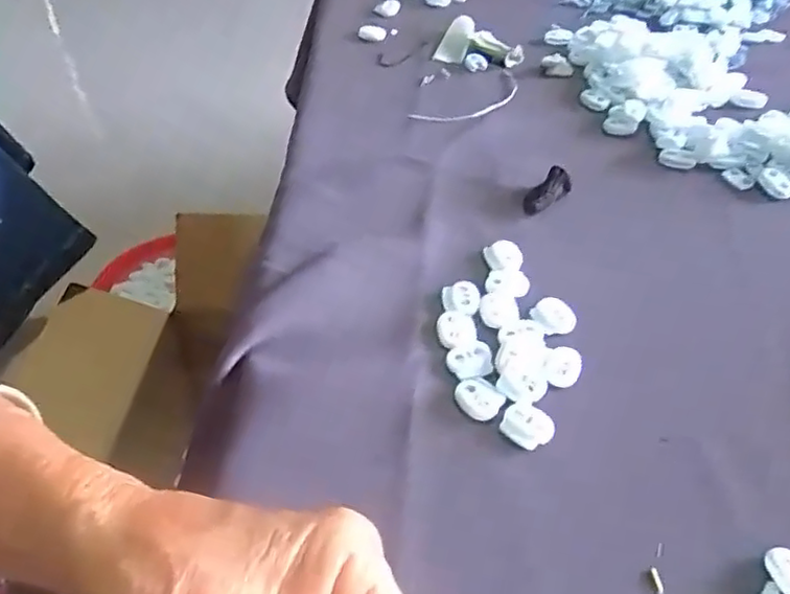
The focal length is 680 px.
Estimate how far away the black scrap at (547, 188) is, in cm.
41.3
